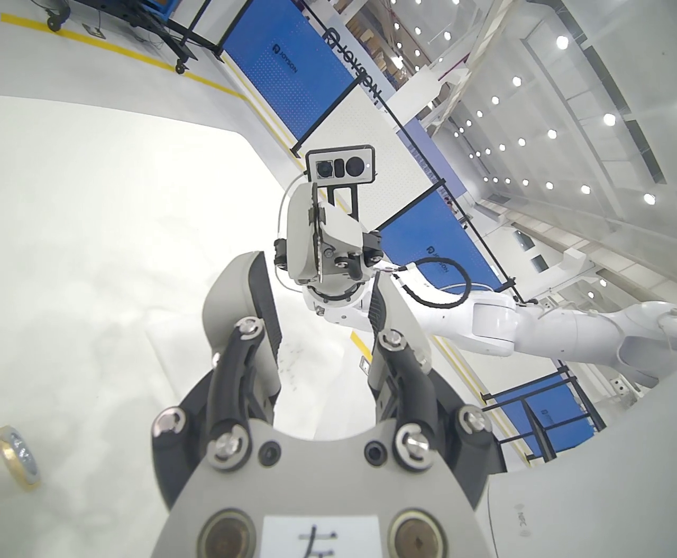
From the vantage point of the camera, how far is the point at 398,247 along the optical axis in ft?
10.771

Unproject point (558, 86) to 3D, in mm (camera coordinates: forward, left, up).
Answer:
(3241, -3266, 2746)

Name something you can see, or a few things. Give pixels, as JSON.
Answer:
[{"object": "padlock", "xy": [16, 457]}]

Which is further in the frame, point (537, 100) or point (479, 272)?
point (537, 100)

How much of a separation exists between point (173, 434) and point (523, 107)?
236.18 inches

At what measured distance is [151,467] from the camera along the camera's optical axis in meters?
0.213

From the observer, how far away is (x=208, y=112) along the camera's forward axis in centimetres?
208.6

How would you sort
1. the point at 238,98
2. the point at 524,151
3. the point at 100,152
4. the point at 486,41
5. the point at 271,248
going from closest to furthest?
the point at 100,152, the point at 271,248, the point at 238,98, the point at 486,41, the point at 524,151

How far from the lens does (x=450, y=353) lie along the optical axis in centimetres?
383.4

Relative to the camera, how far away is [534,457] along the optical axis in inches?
150.36

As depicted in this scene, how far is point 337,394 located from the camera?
461 millimetres

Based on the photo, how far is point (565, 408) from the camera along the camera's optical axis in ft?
9.587

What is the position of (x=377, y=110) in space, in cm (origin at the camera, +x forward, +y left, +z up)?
(276.5, -54.8, 188.9)

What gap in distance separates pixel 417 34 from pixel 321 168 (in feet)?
21.352

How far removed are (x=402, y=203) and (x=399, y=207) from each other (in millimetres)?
62

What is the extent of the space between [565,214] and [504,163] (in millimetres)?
1653

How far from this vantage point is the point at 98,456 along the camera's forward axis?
190 millimetres

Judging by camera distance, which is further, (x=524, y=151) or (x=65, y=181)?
(x=524, y=151)
